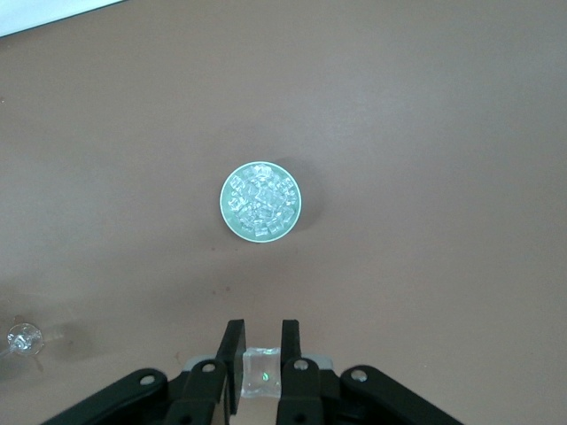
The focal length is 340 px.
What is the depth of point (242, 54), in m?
0.58
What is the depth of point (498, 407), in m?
0.65
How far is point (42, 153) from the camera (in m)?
0.62
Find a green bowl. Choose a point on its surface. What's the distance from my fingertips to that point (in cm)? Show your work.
Where the fingertips would meet: pixel (262, 338), depth ≈ 16.4 cm
Green bowl: pixel (233, 221), depth ≈ 58.1 cm
Forward = object depth - fingertip depth = 58.1 - 16.4 = 41.7 cm
Right of the fingertips ≈ -7.7 cm
Down from the fingertips ≈ -4.6 cm
Distance = sqrt(forward^2 + right^2 + down^2) = sqrt(41.7^2 + (-7.7)^2 + (-4.6)^2) = 42.7 cm
